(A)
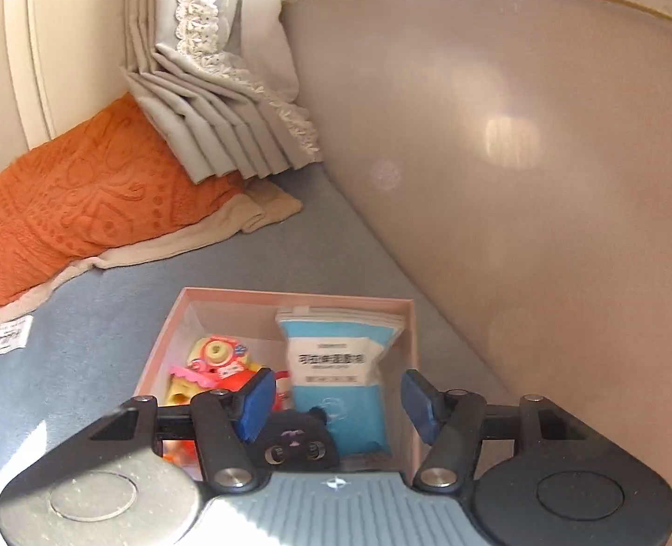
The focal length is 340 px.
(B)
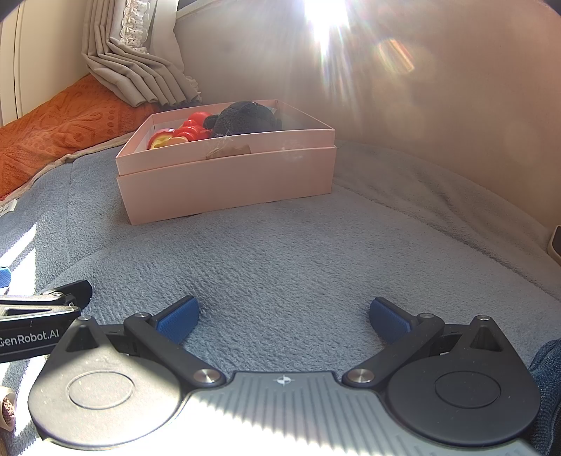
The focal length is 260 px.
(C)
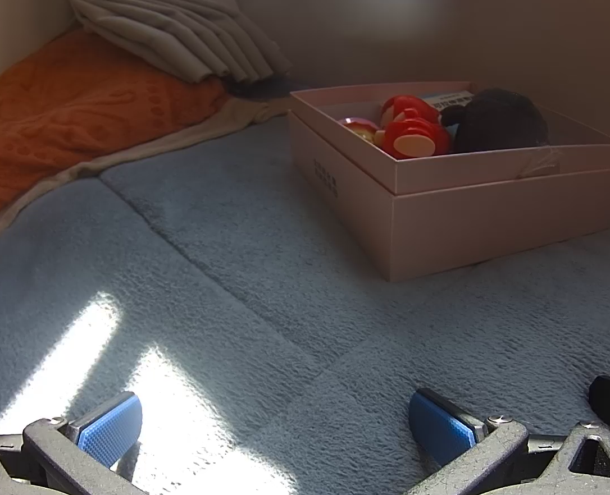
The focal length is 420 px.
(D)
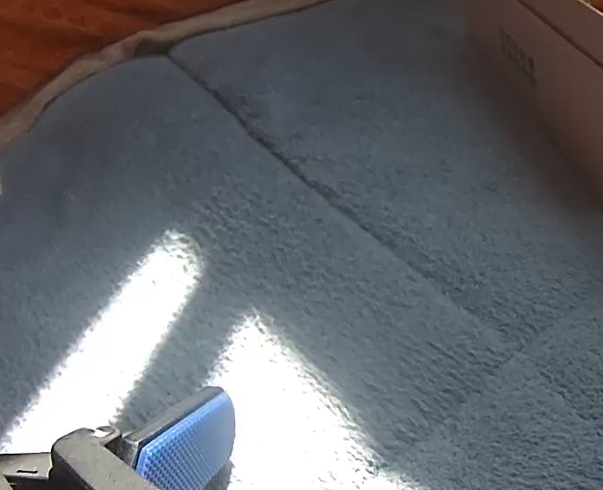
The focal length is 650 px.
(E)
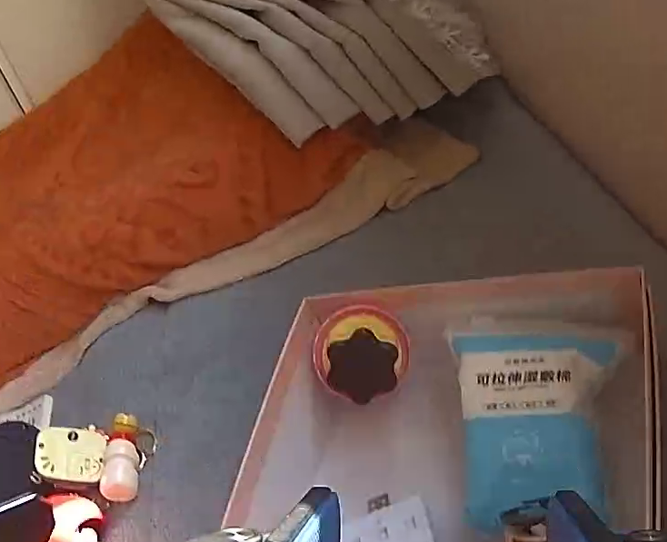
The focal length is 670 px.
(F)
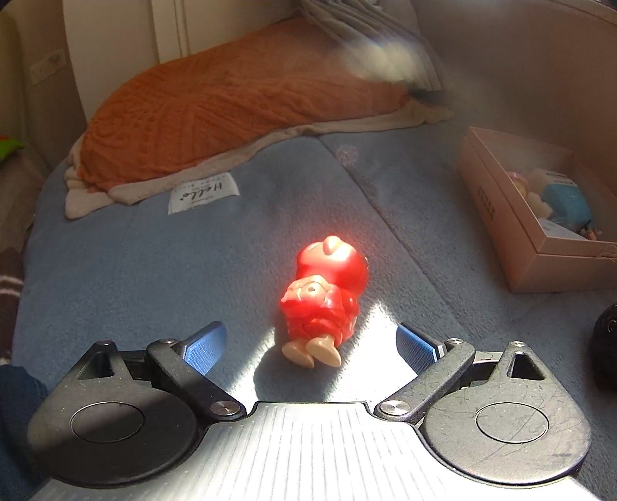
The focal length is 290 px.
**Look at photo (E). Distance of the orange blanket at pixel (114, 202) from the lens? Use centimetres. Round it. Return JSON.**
{"answer_cm": 62}

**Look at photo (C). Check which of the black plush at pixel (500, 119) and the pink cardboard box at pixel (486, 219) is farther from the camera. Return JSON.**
{"answer": "black plush"}

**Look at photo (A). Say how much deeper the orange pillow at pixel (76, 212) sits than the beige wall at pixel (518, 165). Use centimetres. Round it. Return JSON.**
{"answer_cm": 17}

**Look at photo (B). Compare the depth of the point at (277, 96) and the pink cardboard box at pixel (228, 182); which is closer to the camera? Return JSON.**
{"answer": "pink cardboard box at pixel (228, 182)"}

